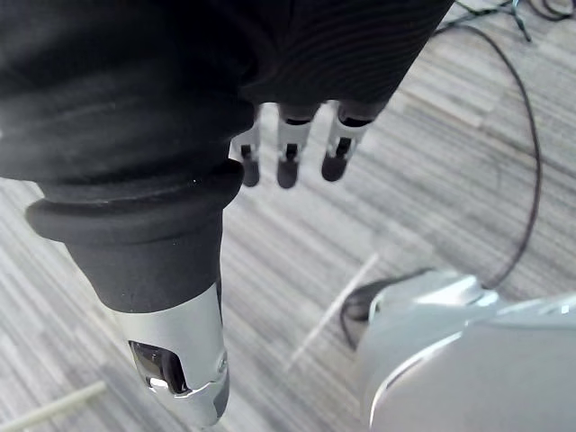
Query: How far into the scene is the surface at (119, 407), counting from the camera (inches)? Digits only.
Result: 26.6
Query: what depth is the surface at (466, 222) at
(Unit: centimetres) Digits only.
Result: 55.6
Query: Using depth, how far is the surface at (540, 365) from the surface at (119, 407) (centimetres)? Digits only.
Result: 83.7
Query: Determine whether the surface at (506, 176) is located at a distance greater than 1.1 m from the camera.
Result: No
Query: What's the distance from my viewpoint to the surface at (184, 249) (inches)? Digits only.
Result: 2.4
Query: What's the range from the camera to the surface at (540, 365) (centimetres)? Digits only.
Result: 19.4
